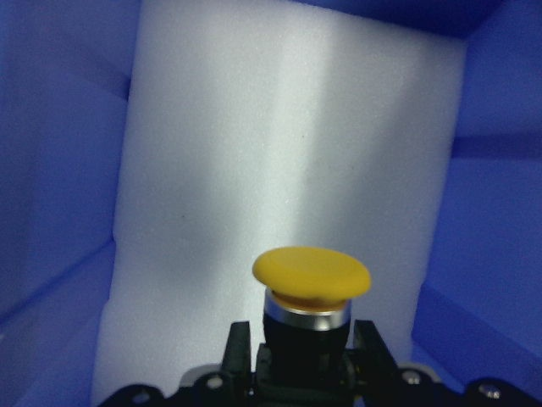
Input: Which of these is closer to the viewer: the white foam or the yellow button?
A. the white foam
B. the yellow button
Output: B.
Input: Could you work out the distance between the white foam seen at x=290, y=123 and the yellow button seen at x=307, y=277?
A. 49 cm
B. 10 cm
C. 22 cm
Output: B.
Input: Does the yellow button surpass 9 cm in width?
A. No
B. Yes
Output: A.
